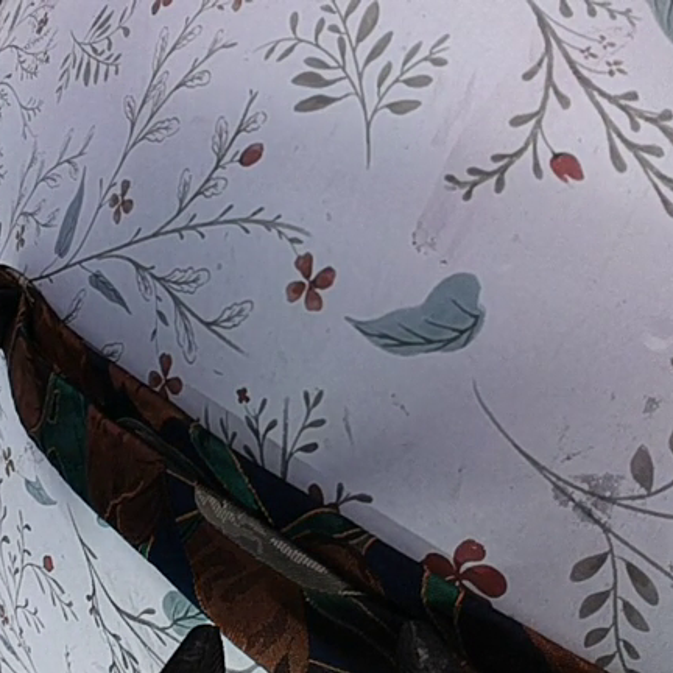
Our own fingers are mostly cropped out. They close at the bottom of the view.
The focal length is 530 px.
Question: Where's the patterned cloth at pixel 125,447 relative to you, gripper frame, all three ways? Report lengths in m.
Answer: 0.048 meters to the left, 0.012 meters up and 0.050 meters forward, gripper frame.

